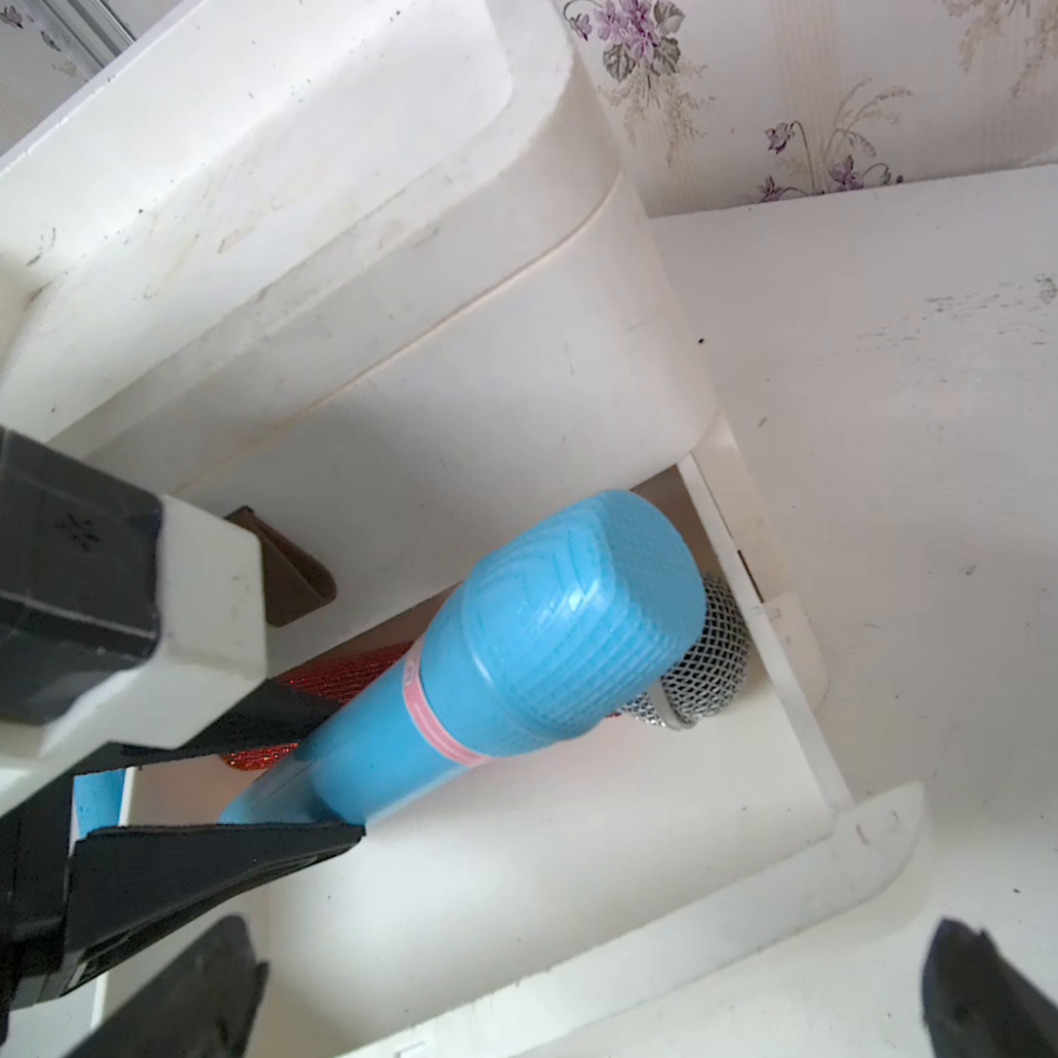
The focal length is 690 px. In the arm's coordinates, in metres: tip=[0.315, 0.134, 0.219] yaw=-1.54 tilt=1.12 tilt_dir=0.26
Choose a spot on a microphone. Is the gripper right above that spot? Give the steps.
Microphone: pixel (526, 638)
Going straight down, the gripper lands at: (831, 1040)
Gap right in the picture ≈ -0.017 m
Gap up in the picture ≈ 0.056 m
Picture right, in the arm's axes = (cos(yaw), sin(yaw)) = (cos(-1.54), sin(-1.54)) = (0.031, -1.000)
Picture up, in the arm's axes = (-sin(yaw), cos(yaw)) = (1.000, 0.031)
Move = gap right × picture right + gap up × picture up = -0.017 × (0.031, -1.000) + 0.056 × (1.000, 0.031) = (0.055, 0.019) m
Goal = tip + move = (0.315, 0.134) + (0.055, 0.019) = (0.370, 0.153) m
Length of the move = √(0.055² + 0.019²) = 0.058 m
Lined up (within 0.02 m)? 0.058 ≥ 0.02, so no
